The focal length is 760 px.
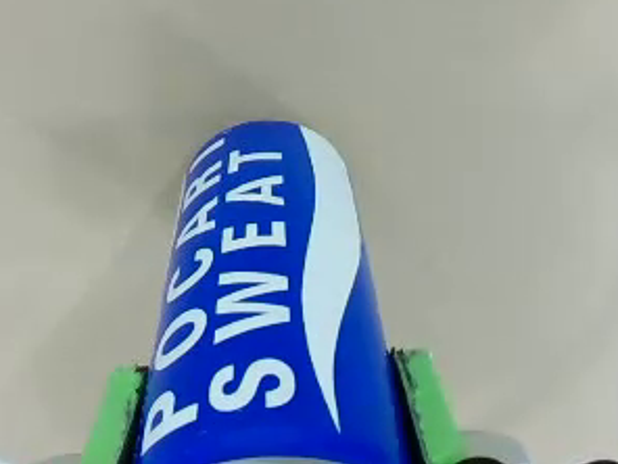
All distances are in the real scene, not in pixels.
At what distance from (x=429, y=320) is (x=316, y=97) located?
0.330ft

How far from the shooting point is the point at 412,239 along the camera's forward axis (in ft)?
0.840

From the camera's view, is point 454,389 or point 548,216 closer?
point 548,216

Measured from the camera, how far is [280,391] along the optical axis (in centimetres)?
12.7

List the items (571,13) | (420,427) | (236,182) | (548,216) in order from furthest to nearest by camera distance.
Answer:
(548,216), (571,13), (236,182), (420,427)

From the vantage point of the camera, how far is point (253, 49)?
213 millimetres

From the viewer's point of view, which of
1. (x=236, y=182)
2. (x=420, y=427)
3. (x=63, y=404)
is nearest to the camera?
(x=420, y=427)

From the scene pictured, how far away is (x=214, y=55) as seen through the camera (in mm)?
213

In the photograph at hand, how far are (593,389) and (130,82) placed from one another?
231mm

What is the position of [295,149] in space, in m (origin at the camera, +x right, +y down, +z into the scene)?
(-0.004, -0.022, 0.205)

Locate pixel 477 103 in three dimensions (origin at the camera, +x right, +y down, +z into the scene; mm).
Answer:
(53, -39, 229)

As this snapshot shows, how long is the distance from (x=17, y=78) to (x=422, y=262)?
0.147m

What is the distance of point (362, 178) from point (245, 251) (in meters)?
0.086

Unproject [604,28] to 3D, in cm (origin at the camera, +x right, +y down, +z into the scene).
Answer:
(9.3, -6.2, 21.7)

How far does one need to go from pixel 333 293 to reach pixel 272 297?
0.044ft

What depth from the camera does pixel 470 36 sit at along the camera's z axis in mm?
216

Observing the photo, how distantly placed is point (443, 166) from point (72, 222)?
4.84 inches

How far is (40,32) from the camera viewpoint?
203 mm

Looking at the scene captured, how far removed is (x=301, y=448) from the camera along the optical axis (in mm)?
118

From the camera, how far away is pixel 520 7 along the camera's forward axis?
212 mm

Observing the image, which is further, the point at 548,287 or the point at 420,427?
the point at 548,287

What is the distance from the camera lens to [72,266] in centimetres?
25.1

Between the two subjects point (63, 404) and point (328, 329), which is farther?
point (63, 404)
